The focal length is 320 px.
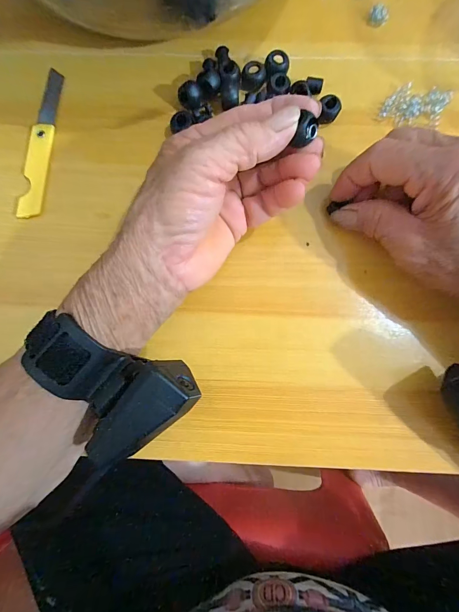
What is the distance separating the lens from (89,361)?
16.6cm

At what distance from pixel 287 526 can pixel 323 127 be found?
44.4 centimetres

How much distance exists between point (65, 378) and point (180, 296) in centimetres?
7.4

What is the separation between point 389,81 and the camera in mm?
241

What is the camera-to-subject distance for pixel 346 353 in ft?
0.723

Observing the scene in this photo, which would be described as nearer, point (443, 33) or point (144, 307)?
point (144, 307)

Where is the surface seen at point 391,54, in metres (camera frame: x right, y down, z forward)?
(0.123, -0.191, 0.245)

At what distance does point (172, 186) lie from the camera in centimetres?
15.4

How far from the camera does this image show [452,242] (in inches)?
6.63

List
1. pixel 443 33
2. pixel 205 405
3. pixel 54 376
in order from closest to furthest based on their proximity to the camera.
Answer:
pixel 54 376, pixel 205 405, pixel 443 33

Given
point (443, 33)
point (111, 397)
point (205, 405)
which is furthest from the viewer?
point (443, 33)

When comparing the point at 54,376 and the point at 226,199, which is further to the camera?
the point at 226,199

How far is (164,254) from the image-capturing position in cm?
16.4

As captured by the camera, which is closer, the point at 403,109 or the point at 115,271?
the point at 115,271

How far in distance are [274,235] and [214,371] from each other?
0.348 ft

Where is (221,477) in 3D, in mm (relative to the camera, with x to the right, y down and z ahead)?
(-13, 273, 503)

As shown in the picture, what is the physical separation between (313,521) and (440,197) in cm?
42.5

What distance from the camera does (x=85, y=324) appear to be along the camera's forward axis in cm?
16.6

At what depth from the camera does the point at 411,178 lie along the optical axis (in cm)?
17.1

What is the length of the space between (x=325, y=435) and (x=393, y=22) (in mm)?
311

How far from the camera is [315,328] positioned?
0.735 ft

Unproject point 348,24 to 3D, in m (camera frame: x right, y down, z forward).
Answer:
(0.091, -0.215, 0.247)
